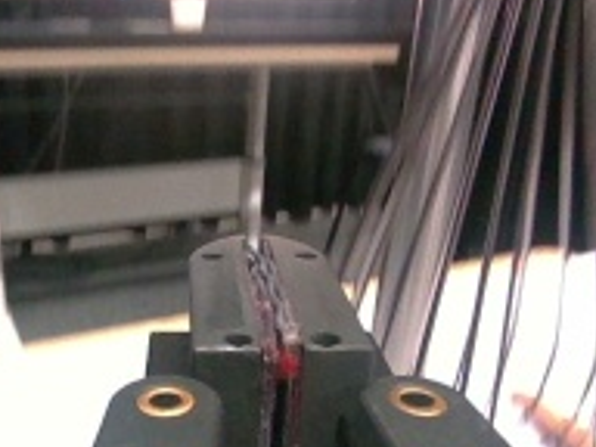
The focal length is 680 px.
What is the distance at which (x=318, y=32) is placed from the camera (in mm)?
1287

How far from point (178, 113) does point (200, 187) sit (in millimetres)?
285

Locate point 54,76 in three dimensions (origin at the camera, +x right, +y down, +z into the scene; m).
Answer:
(-0.670, -0.407, 1.804)

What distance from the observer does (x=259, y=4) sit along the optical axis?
6.147 feet

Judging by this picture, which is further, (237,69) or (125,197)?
(237,69)

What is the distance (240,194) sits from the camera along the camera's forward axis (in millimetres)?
1972

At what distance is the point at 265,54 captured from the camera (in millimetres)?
1271

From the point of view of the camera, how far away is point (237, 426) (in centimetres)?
8.2

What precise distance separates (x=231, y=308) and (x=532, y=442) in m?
0.370

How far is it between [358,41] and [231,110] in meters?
0.848

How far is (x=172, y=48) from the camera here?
3.714ft

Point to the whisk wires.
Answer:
(479, 135)

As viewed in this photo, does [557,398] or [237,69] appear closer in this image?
[557,398]

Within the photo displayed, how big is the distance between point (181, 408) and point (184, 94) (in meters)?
2.026

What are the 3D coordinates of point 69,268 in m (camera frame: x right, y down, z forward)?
(-0.722, 0.140, 2.049)

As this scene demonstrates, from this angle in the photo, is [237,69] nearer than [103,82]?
No

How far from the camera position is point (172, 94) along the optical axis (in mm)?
2007

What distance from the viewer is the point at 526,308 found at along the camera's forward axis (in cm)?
59.5
